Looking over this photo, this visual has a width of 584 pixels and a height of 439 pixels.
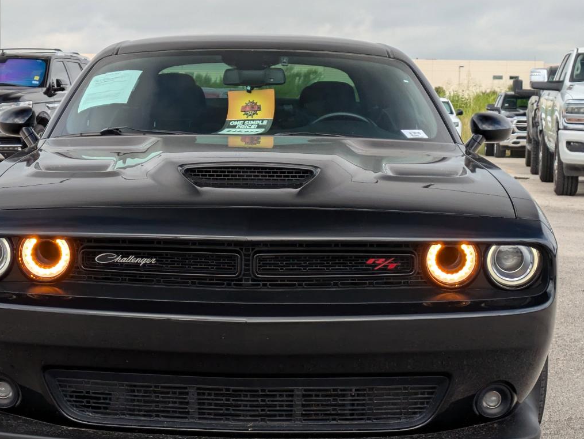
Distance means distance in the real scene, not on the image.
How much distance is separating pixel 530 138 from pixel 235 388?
714 inches

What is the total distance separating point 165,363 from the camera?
3.23m

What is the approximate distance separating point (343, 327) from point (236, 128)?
1.74 m

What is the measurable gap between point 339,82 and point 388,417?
208cm

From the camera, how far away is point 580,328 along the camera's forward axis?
6.26m

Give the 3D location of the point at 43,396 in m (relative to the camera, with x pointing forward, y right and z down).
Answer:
(3.35, -0.75, 0.53)

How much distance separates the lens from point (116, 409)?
334 cm

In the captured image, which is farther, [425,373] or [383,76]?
[383,76]

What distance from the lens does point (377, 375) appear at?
10.9 feet

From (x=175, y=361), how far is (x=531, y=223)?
1.16 m

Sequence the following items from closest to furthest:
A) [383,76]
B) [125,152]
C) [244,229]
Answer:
[244,229] → [125,152] → [383,76]

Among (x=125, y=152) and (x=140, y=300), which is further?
(x=125, y=152)

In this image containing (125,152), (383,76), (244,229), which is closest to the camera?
(244,229)

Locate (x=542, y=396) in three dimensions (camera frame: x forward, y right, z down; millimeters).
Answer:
(3813, 846, 597)

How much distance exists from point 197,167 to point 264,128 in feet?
3.87

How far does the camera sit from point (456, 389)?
11.1 feet

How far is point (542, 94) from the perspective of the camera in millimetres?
18111

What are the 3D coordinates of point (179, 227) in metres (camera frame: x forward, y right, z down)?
(3.22, -0.33, 0.02)

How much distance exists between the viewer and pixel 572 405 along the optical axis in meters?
4.64

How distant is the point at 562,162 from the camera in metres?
15.5

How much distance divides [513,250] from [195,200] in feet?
3.23

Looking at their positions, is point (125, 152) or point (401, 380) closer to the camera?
point (401, 380)

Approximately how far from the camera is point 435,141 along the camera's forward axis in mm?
4711
